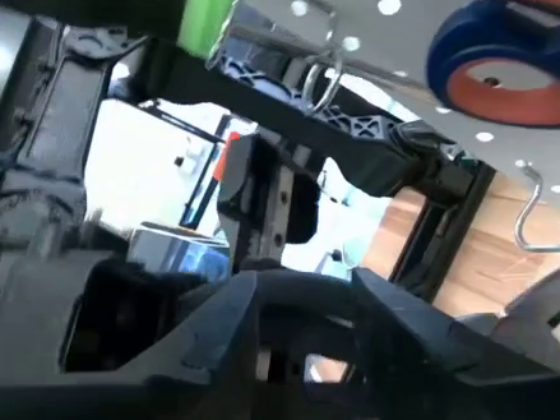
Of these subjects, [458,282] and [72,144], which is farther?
[458,282]

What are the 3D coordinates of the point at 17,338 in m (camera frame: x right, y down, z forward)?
(-0.079, 0.039, 0.119)

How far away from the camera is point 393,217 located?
2.070 feet

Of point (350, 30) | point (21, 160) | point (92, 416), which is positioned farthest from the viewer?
point (21, 160)

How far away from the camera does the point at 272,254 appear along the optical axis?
18.2 centimetres

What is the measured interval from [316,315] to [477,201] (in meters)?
0.40

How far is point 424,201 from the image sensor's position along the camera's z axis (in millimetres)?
575

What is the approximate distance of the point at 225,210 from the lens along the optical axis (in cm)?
18.8

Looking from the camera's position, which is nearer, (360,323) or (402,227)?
(360,323)

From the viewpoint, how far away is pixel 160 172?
98.73 inches

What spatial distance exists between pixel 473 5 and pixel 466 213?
41.1 centimetres

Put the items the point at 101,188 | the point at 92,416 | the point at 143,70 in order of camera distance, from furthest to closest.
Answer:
the point at 101,188, the point at 143,70, the point at 92,416

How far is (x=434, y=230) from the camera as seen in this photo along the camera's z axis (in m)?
0.52

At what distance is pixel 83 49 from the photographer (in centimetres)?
31.1

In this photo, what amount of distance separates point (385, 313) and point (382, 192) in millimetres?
397

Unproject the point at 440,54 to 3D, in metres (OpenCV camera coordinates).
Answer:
(0.047, -0.045, 0.122)

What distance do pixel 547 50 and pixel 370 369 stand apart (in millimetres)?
93

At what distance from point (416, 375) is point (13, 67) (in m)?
3.07

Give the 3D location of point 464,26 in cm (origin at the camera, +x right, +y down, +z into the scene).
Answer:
(5.0, -4.9, 11.2)

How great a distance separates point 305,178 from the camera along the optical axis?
0.20 m

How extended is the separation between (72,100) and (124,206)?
233.6 centimetres

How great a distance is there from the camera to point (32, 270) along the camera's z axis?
0.13m

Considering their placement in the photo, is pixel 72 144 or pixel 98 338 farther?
pixel 72 144
